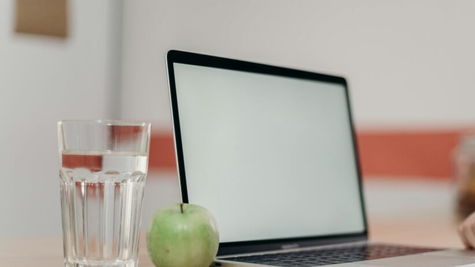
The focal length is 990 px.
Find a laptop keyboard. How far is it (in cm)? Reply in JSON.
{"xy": [329, 256], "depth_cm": 105.4}
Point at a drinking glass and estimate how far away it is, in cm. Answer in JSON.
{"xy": [102, 192], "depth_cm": 97.6}
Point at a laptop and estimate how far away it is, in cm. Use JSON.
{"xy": [288, 177], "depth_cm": 117.3}
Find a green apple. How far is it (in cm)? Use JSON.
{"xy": [182, 239], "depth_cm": 94.1}
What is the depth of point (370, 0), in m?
2.049
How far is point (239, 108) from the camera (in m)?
1.121
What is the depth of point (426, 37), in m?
1.953
